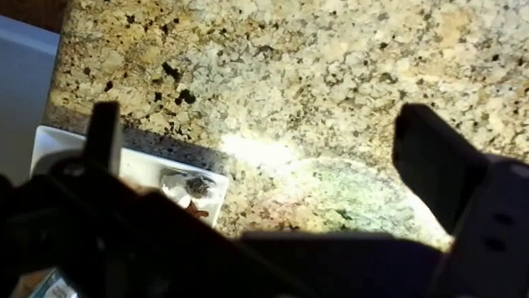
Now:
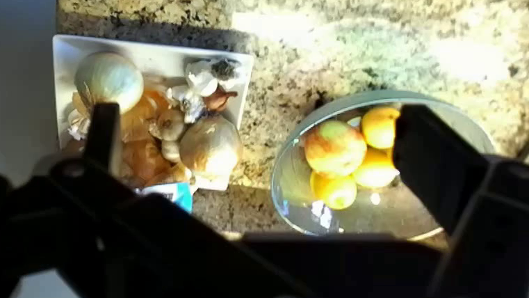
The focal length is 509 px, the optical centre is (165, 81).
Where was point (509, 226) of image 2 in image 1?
on the gripper
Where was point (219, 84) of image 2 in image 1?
[191, 201]
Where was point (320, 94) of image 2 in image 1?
[293, 227]
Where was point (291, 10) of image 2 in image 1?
[271, 138]
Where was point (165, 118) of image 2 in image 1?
hidden
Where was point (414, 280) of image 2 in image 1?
on the gripper
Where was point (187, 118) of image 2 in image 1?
hidden
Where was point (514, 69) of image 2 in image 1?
hidden
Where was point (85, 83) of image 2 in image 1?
hidden
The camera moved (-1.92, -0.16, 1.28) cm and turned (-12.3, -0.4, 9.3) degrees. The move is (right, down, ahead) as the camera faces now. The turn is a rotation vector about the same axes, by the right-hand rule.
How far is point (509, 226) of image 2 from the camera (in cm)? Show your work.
Same point in image 1: it moves with the camera, so can't triangulate
Depth by eye ≈ 9.1 cm
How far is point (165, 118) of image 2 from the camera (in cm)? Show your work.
Same point in image 1: hidden, so can't triangulate
Depth by eye ≈ 74.9 cm
